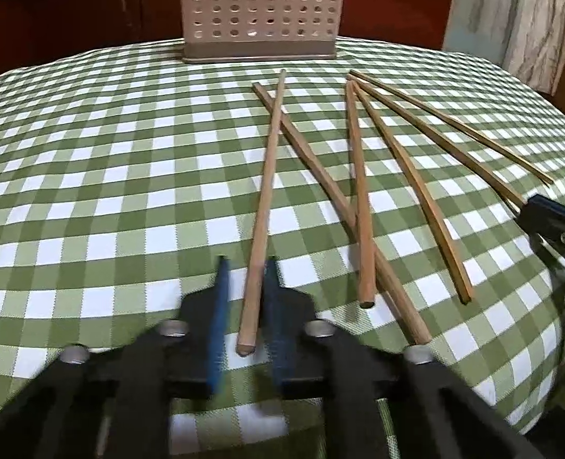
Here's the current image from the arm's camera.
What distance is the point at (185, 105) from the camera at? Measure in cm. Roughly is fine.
23 cm
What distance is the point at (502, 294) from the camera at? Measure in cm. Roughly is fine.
13 cm
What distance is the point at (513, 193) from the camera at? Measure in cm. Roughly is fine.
18 cm
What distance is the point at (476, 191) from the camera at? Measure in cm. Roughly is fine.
19 cm
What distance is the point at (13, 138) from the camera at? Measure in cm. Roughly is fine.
19 cm
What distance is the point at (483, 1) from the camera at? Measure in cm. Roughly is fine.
109 cm
